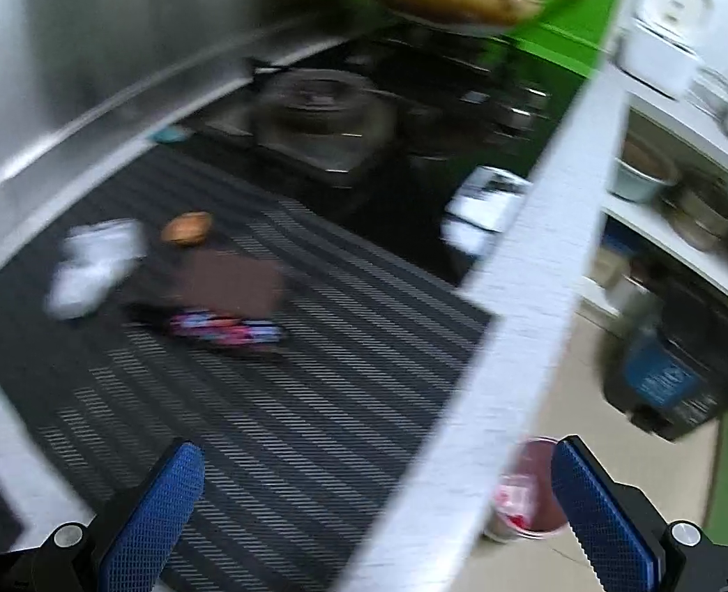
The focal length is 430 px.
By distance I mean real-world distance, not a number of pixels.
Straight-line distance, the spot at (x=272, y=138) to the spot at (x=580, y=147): 42cm.
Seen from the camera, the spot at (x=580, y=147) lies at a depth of 53cm.
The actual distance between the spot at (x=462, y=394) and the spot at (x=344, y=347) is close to 9cm.
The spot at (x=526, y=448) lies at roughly 81cm from the camera.
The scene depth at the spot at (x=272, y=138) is 44cm.
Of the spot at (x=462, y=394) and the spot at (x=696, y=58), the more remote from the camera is the spot at (x=696, y=58).
